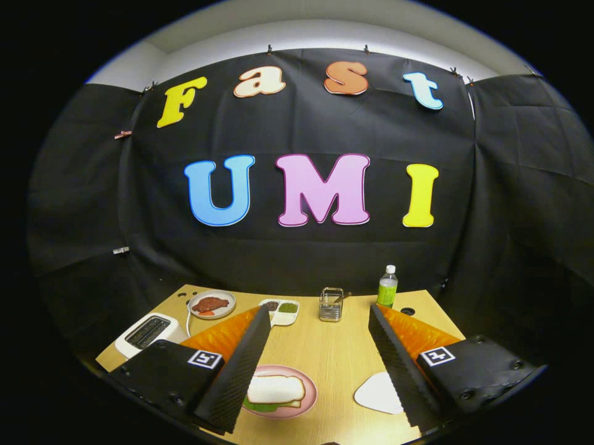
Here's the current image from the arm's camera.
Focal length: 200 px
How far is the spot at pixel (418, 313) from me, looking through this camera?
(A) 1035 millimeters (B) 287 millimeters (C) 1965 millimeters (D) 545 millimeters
D
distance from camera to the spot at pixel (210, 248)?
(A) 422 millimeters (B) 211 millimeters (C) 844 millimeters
C
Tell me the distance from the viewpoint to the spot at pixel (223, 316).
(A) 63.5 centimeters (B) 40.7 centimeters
A
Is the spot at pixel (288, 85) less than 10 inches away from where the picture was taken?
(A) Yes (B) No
B
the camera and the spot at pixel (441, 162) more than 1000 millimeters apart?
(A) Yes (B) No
B
